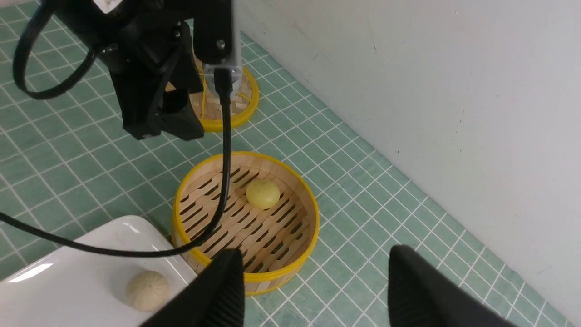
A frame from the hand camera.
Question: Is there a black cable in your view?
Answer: Yes, there is.

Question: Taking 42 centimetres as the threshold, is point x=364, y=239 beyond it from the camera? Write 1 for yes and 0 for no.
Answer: 1

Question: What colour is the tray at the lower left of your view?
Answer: The tray is white.

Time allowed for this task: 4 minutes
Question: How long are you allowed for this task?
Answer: You are allowed 4 minutes for this task.

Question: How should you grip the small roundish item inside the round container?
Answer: Gently, from both sides.

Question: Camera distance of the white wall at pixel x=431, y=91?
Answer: 75.5 centimetres from the camera.

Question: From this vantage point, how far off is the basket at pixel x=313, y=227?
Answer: Somewhere near 65.2 centimetres.

